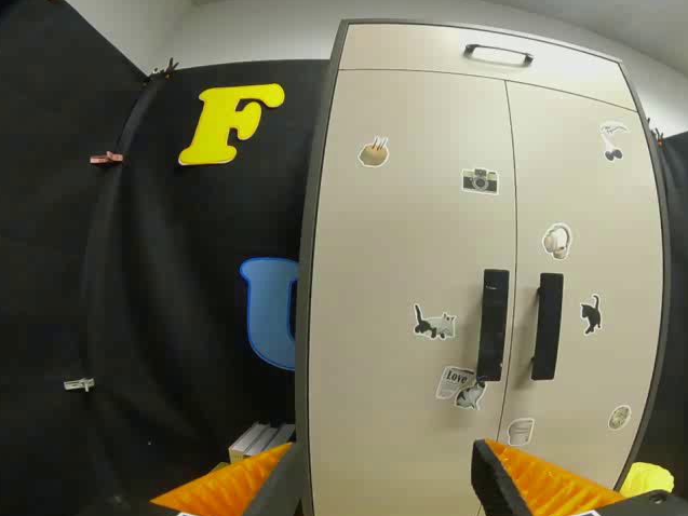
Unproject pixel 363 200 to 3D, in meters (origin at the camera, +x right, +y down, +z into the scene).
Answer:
(0.023, -0.082, 0.427)

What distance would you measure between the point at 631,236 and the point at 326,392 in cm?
49.7

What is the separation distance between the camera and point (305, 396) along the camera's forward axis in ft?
1.343

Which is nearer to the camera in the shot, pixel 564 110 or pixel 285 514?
pixel 285 514

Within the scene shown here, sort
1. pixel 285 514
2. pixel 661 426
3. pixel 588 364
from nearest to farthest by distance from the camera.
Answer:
1. pixel 285 514
2. pixel 588 364
3. pixel 661 426

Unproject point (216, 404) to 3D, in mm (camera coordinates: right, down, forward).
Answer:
(-367, 446, 834)

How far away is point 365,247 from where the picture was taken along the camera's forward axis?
16.51 inches

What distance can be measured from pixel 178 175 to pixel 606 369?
3.576 feet

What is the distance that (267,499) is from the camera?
0.091m

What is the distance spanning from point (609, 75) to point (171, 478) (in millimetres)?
1643

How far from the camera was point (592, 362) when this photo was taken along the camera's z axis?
0.359m

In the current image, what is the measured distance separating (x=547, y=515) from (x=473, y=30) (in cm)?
68.8

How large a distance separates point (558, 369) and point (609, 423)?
15.6cm

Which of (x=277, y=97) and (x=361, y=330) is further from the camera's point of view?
(x=277, y=97)

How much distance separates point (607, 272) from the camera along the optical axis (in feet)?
1.220

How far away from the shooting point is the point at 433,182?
419mm

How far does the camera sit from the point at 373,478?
385 mm

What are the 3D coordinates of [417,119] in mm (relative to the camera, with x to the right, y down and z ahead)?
(95, -219, 434)

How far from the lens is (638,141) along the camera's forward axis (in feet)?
1.266

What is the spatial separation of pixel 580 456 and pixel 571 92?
656mm

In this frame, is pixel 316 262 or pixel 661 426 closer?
pixel 316 262

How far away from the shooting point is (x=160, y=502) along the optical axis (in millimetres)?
76

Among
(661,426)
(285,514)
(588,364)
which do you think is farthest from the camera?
(661,426)
